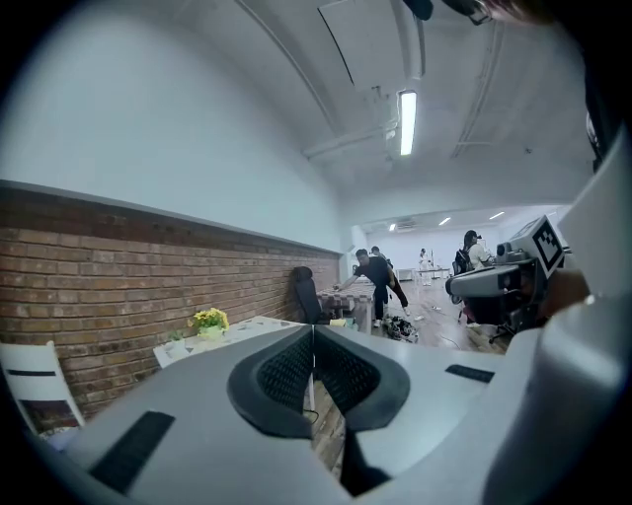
Let me know the depth of the white table seen at column 232, row 330. Use cm. Roughly is fine. Say it as you would aloud.
Answer:
Eighty centimetres.
Q: distance between the surface at column 277, row 222 and the black office chair seen at column 305, row 289 in cm? Roughly is fine. Say it as you would aloud.
Answer:
Seventy-seven centimetres.
Looking at this photo, is the black office chair seen at column 305, row 289 farther from the camera than the surface at column 271, row 225? Return a boolean.
Answer:
True
between the surface at column 304, row 207 and the surface at column 245, row 309 which is further from camera
Answer:
The surface at column 304, row 207.
What's the depth to the surface at column 277, row 222 in cm? Roughly is fine. Say it as you would aloud.
Answer:
One hundred twenty-seven centimetres.
What's the depth of the surface at column 198, row 229 in this frame in cm? Roughly is fine. Say it as you would aloud.
Answer:
Seventy-seven centimetres.
What depth does the camera see the surface at column 383, row 175 at in cm? Roughly is fine. Say it as you would aloud.
Answer:
Two hundred eighty centimetres.
I want to know how far the surface at column 407, row 144 is from the camera. Use cm. Roughly is fine. Say it as you would aloud.
Answer:
One hundred sixty-five centimetres.
